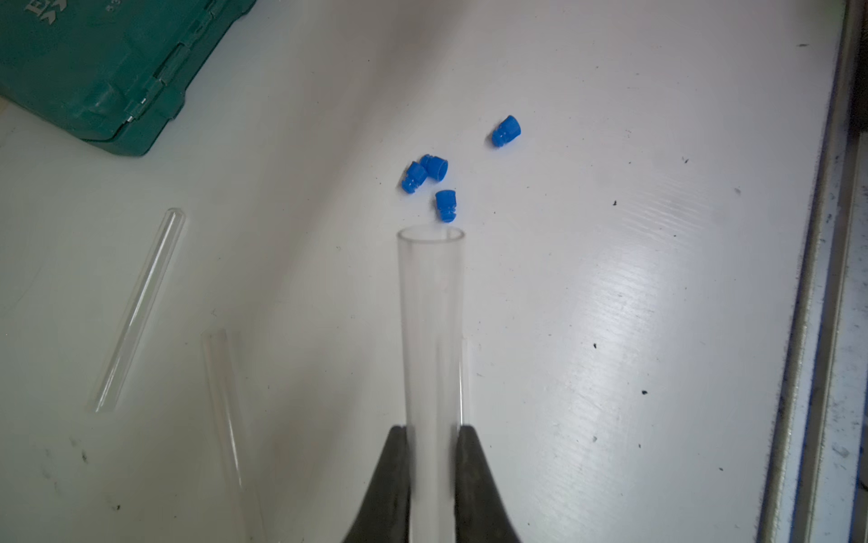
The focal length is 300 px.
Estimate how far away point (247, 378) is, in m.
0.223
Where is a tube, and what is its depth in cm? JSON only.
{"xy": [104, 398], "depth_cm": 22.8}
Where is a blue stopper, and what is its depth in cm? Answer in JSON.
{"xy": [507, 130], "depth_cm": 24.2}
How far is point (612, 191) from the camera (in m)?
0.235
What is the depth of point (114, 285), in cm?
24.8
